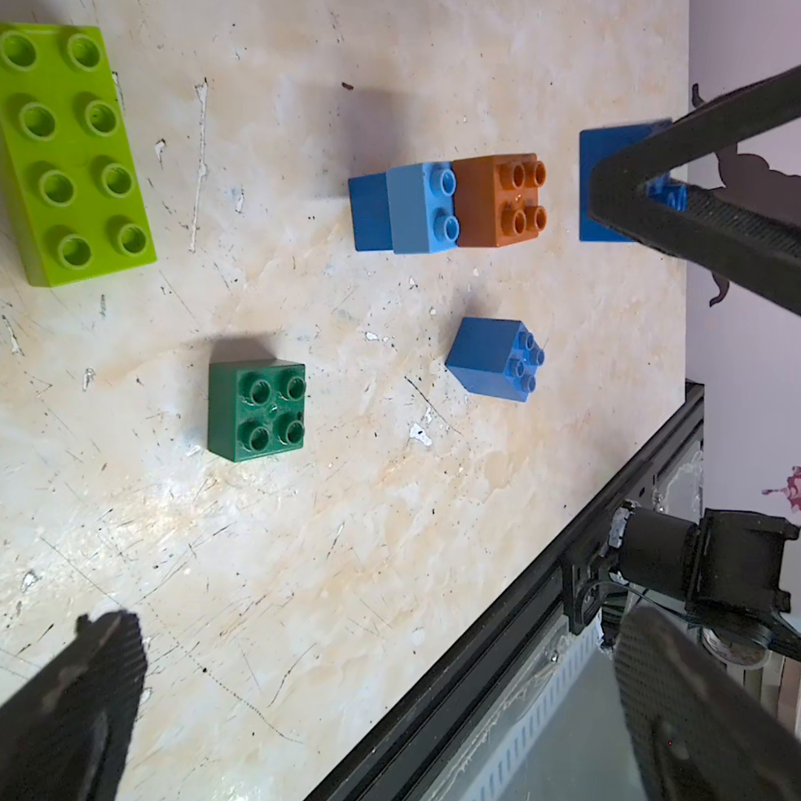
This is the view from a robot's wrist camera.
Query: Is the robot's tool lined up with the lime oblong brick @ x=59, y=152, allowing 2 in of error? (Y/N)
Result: N
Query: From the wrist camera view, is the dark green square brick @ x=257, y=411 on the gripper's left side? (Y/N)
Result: Y
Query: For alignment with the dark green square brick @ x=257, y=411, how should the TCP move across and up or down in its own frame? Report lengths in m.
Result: Shift 0.042 m to the left and 0.025 m down.
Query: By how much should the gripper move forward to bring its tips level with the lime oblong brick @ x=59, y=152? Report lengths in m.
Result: About 0.091 m, forward only.
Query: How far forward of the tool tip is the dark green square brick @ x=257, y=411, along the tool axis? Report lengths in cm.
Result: I'd say 10.4 cm.
